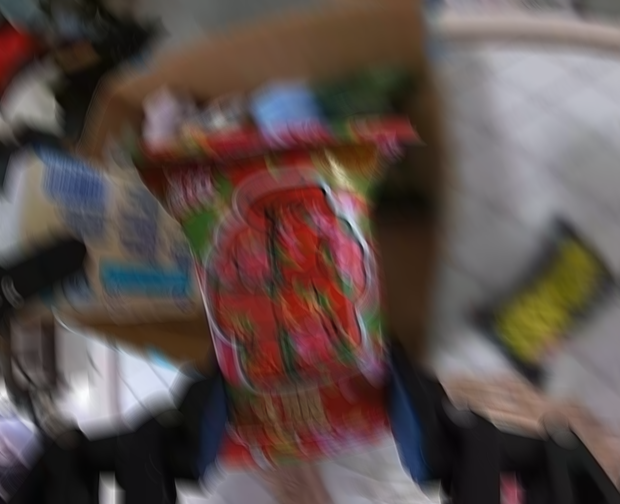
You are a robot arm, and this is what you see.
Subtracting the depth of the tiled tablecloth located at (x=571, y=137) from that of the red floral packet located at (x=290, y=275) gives -133 millimeters.
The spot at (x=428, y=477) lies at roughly 62 millimeters from the camera.
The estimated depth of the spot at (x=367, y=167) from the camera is 108 millimeters.
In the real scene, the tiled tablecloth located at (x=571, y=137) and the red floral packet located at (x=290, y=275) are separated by 287 millimeters, point to point.
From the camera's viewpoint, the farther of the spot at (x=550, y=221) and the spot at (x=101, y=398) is the spot at (x=101, y=398).
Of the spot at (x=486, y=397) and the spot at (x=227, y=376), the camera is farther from the spot at (x=486, y=397).
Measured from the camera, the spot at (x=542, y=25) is 242 millimeters away.
